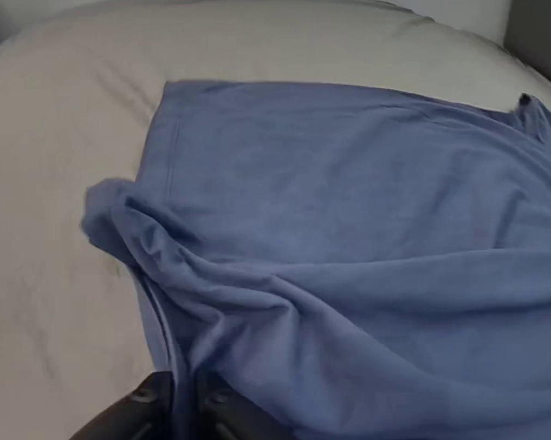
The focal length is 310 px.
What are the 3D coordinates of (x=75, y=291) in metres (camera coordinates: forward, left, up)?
(0.134, 0.104, -0.038)

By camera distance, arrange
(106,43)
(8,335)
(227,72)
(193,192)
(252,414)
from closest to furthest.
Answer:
(252,414), (8,335), (193,192), (227,72), (106,43)

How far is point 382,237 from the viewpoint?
6.97 inches

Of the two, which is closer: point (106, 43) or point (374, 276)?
point (374, 276)

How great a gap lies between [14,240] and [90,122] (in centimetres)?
14.3

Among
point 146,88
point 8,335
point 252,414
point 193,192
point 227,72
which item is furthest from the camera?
point 227,72

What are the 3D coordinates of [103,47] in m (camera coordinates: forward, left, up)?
(0.402, 0.260, 0.296)

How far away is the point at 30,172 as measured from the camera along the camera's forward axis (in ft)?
0.624

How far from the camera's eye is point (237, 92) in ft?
0.943

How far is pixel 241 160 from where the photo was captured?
21.3cm

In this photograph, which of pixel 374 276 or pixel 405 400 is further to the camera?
pixel 374 276

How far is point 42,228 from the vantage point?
0.157m

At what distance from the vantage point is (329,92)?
0.989 ft

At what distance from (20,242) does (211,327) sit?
0.456ft

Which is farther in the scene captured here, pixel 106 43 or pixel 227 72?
pixel 106 43

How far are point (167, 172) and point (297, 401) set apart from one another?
162 millimetres

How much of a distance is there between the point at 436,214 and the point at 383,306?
9.2 centimetres

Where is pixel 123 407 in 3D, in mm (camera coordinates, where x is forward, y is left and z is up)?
(69, 40, -54)

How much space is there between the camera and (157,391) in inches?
3.20

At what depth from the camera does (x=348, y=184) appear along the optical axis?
0.677 ft

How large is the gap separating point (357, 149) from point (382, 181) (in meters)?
0.036

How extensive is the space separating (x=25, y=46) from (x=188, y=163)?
682 millimetres

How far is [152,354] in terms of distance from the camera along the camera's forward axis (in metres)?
0.119
